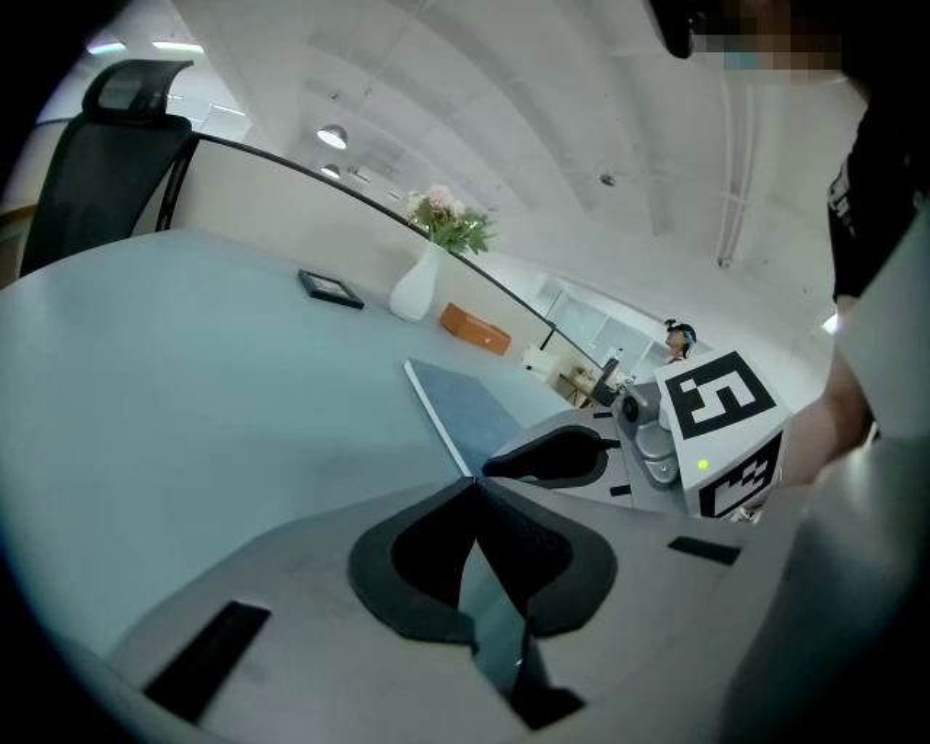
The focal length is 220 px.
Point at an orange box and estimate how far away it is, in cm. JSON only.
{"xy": [475, 327], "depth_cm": 70.0}
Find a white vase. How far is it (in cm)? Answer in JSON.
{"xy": [416, 288], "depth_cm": 50.9}
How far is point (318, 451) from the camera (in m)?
0.12
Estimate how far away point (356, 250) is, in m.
0.56
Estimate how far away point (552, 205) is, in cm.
358.5
